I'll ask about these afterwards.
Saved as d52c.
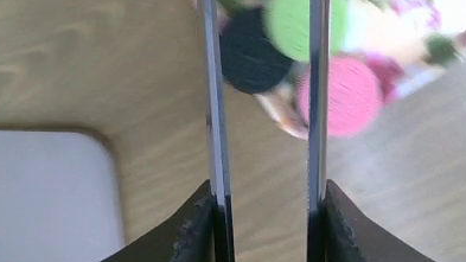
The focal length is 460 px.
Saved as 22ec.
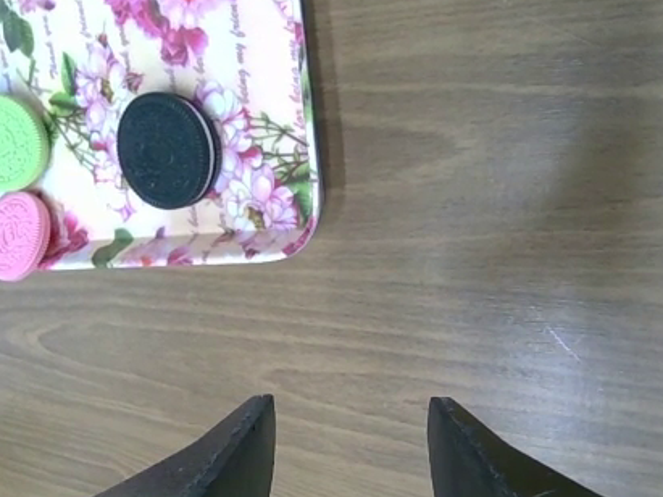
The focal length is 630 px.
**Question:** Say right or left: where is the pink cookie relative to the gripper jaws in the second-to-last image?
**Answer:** right

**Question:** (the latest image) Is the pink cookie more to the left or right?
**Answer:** left

